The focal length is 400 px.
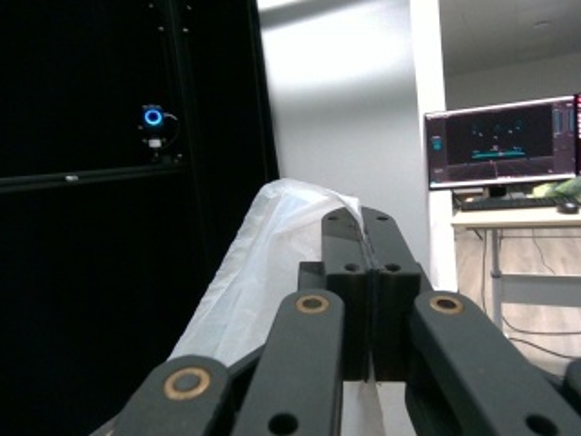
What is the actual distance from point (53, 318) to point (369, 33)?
5.305 ft

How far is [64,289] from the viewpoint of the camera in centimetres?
134.0

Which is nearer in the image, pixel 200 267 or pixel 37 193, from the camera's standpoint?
pixel 37 193

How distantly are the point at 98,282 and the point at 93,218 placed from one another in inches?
8.82

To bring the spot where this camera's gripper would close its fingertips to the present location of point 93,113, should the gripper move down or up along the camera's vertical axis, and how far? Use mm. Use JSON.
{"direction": "up", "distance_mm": 366}

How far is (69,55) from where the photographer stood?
135.3 centimetres

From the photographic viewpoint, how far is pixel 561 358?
1.665 m

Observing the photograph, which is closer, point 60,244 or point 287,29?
point 60,244

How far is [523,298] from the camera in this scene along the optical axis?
1.689m

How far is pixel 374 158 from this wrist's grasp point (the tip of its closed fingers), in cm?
174.1

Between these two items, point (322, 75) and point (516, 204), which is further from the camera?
point (322, 75)

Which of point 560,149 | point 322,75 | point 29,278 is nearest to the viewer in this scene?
point 29,278

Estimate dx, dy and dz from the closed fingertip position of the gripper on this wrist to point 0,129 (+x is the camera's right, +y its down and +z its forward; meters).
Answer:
(-0.841, -0.258, 1.075)

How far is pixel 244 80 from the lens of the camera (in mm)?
1535

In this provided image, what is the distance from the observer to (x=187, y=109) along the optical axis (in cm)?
158.7

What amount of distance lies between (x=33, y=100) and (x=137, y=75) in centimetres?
39.9

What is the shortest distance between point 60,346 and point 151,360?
0.376 m

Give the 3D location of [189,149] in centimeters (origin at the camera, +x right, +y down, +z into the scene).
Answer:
(-39.4, -26.9, 159.2)

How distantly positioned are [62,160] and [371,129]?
1.206 meters

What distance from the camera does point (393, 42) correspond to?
1.656 metres

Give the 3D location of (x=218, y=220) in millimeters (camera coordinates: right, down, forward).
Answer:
(-298, 11, 1693)

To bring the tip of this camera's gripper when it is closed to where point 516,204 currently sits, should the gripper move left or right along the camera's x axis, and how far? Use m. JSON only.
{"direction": "right", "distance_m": 0.902}

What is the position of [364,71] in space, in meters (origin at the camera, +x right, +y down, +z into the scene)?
(0.329, -0.650, 1.731)

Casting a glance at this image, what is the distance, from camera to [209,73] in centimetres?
158.8

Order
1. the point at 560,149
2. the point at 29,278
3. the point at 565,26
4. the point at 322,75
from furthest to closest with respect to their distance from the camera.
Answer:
the point at 565,26
the point at 322,75
the point at 560,149
the point at 29,278

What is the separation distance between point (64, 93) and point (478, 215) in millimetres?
1529

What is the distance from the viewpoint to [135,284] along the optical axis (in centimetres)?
155.6
